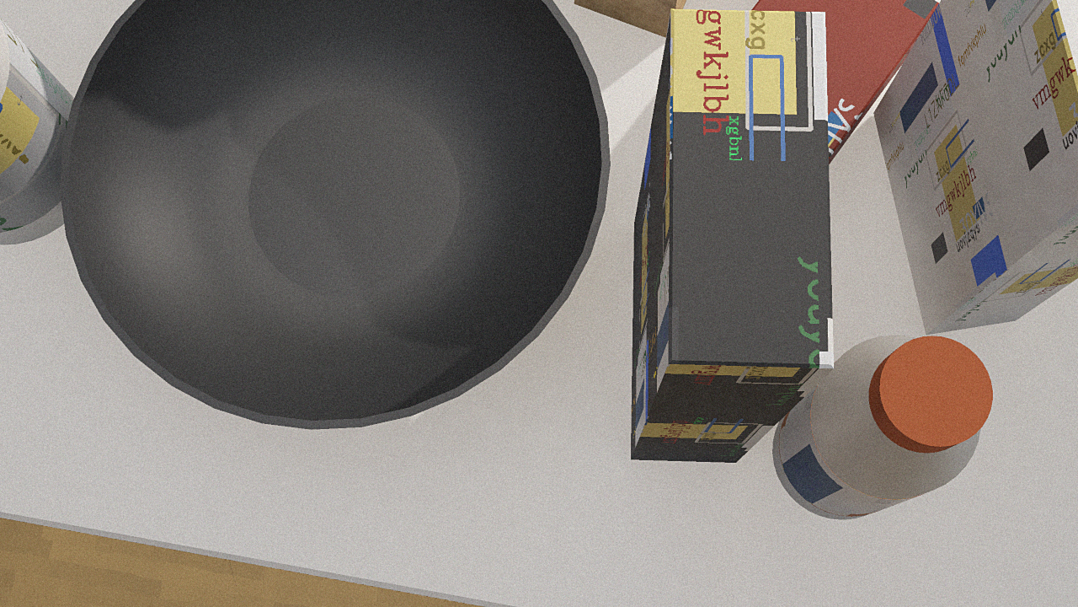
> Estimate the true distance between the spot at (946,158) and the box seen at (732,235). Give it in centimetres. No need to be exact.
The distance is about 15 centimeters.
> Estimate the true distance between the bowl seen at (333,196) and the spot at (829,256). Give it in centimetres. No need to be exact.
The distance is about 24 centimeters.
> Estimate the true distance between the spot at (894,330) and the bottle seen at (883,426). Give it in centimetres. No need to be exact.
The distance is about 13 centimeters.
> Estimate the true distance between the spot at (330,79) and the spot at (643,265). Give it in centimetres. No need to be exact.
The distance is about 16 centimeters.
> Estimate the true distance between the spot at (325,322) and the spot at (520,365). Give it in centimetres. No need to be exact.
The distance is about 7 centimeters.
